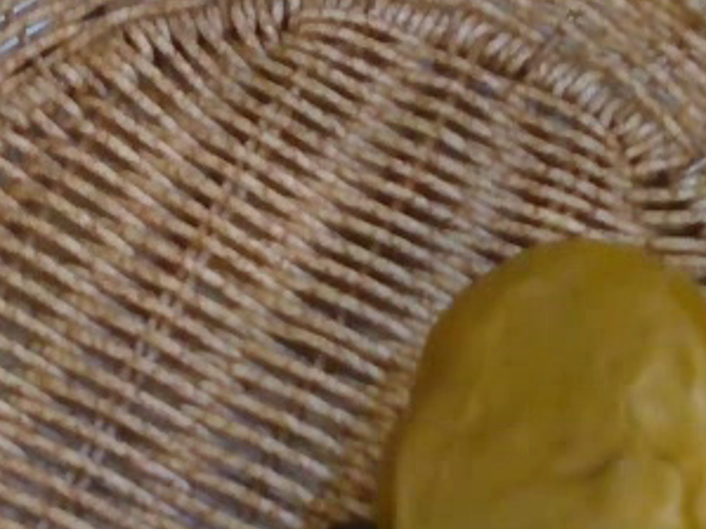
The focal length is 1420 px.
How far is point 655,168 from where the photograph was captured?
277 millimetres

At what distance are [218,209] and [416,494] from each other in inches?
4.30

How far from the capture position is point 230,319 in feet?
0.848

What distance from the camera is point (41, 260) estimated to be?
259mm

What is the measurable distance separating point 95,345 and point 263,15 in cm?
7.7

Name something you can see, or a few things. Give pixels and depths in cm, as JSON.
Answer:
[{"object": "potato", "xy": [589, 464], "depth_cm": 16.4}]

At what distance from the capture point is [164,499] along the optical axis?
0.245m

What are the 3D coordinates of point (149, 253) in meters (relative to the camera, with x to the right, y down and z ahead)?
(-0.038, -0.002, 0.265)

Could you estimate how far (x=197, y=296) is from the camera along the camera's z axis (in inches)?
10.21

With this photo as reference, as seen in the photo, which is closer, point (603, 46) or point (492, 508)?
point (492, 508)

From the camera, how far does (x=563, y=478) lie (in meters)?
0.164

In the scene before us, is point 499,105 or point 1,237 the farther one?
point 499,105

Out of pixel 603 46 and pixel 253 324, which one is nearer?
pixel 253 324

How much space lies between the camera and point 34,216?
0.866ft

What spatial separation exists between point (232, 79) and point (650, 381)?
0.135 m

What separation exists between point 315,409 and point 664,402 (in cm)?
9.4

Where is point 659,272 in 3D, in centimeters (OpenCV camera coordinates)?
(4.0, 0.1, 19.0)

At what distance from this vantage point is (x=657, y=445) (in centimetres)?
16.6
